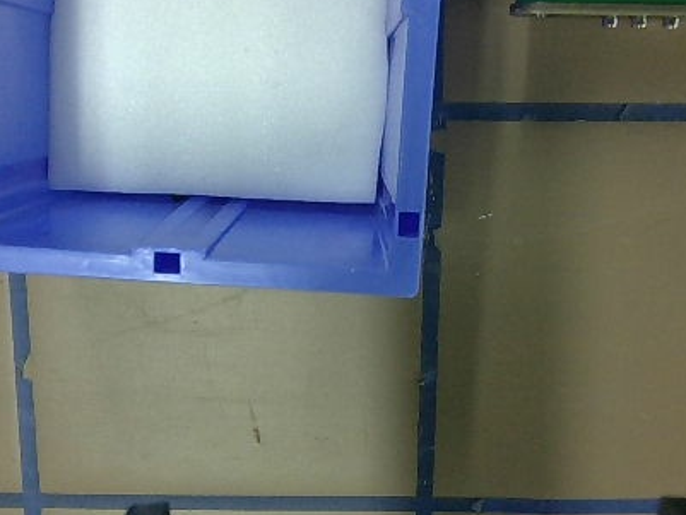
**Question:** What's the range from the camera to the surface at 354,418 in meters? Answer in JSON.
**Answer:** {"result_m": 0.479}

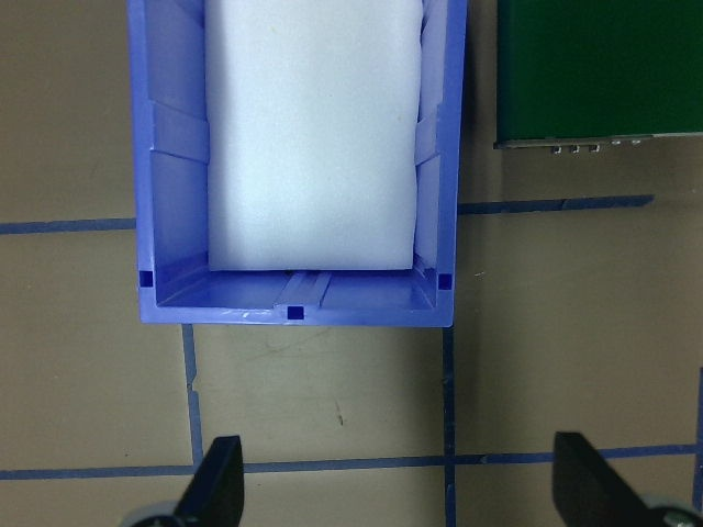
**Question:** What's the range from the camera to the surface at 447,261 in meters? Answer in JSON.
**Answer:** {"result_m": 0.322}

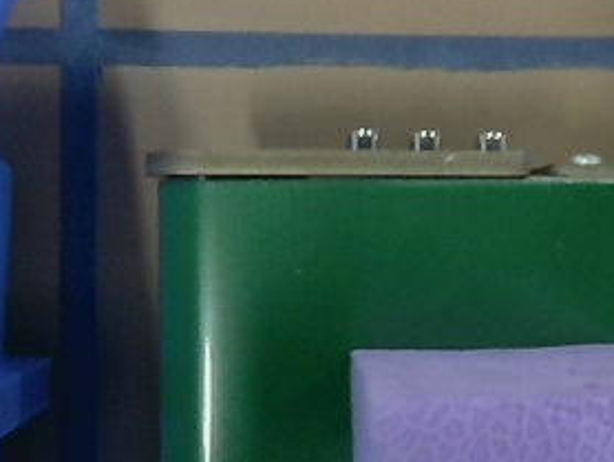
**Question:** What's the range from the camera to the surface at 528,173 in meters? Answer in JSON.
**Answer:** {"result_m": 0.219}

